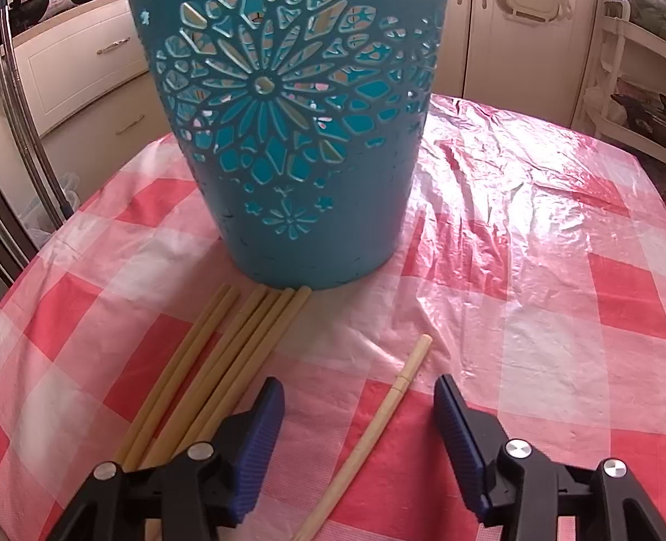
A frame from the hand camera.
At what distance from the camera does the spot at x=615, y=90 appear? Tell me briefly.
Around 52.6 cm.
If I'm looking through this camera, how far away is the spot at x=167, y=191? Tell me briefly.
The camera is 24.4 cm from the spot at x=167, y=191.
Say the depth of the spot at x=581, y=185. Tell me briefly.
I'd estimate 21.5 cm.
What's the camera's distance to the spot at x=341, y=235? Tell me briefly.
Approximately 14.0 cm.
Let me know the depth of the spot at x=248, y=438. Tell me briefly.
Somewhere near 8.2 cm.
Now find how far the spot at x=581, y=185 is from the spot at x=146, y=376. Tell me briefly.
Just about 31.9 cm.
